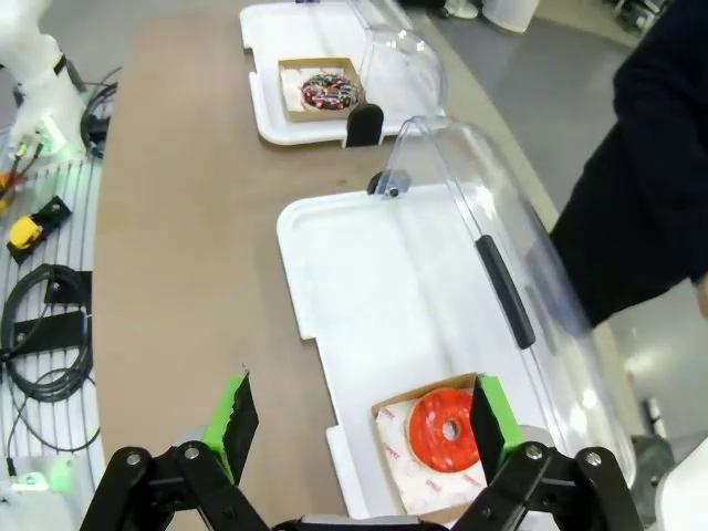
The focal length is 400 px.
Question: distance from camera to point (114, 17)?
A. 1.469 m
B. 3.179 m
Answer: A

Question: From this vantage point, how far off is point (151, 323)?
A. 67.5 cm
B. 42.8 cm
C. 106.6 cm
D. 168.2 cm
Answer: B

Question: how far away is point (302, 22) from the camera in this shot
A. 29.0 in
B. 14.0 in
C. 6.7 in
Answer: A

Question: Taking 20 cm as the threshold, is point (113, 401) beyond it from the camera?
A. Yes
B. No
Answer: A

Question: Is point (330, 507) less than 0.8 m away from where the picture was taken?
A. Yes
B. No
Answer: A

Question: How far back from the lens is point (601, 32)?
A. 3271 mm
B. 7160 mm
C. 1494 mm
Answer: A

